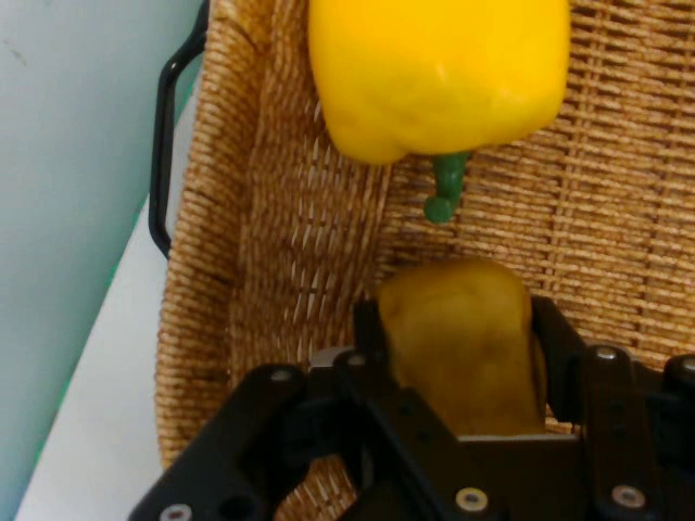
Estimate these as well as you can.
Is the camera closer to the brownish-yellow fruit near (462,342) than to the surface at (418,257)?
yes

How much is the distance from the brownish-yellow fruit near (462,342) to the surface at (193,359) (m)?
0.077 m

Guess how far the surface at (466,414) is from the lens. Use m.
0.170 m

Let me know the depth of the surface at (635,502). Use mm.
93 mm

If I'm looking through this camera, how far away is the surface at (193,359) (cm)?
19.0 cm

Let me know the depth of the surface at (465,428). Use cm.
16.9 cm

